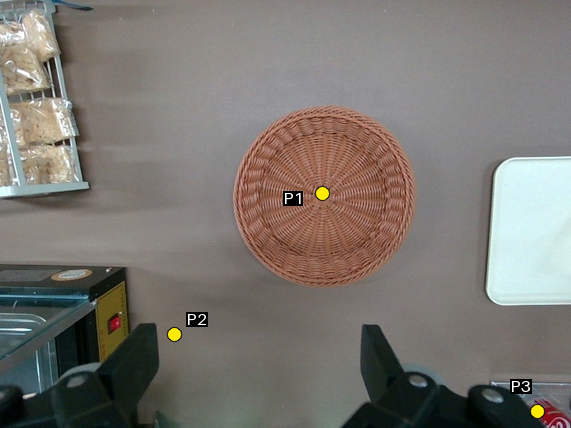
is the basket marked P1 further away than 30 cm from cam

yes

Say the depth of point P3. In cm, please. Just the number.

63.1

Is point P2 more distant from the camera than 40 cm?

yes

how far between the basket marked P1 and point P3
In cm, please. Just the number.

56.1

